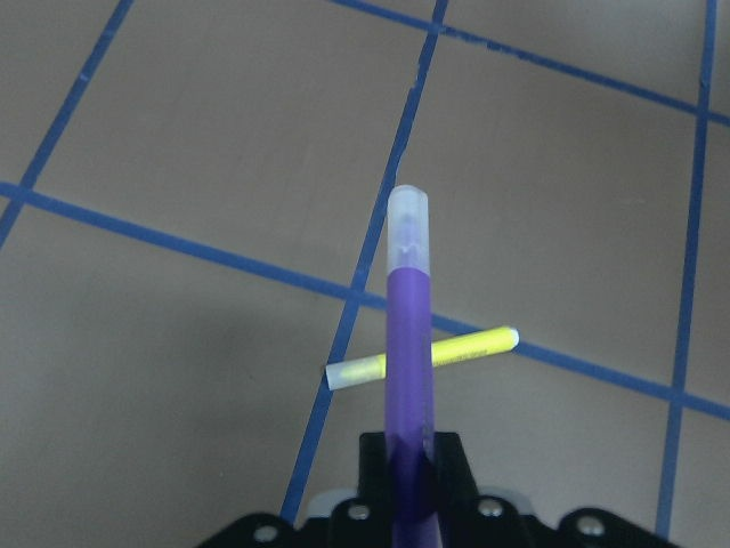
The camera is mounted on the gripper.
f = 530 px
- Tell me the distance from the viewpoint to the surface at 371,450. Use a full sentence.
- Seen from the camera, the surface at 371,450 lies at a depth of 14.6 centimeters.
- What depth does the camera see the surface at 662,430 at? Use a full sentence.
- Relative to the camera, the surface at 662,430 sits at a depth of 39.1 centimeters.
- Estimate how far from the lens the surface at 361,258 is. Use a full sentence.
- The surface at 361,258 sits 39.8 centimeters from the camera.
- how far away is the surface at 662,430 from the surface at 443,240
Use a full sentence.
- From the surface at 443,240 to the surface at 662,430 it is 21.5 centimeters.
